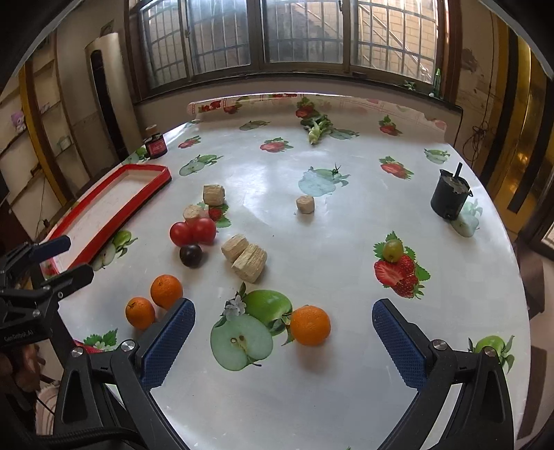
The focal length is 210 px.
The real-world distance between the black cup @ <450, 197> and the small green grape @ <393, 249> is approximately 16 cm.
Of the spot at <354, 395> and the black cup @ <450, 197>, the one in front from the camera's view is the spot at <354, 395>.
From the lens, the small green grape @ <393, 249> is about 22 cm away.
Between the spot at <278, 101> and the spot at <123, 311>, the distance is 69 cm.
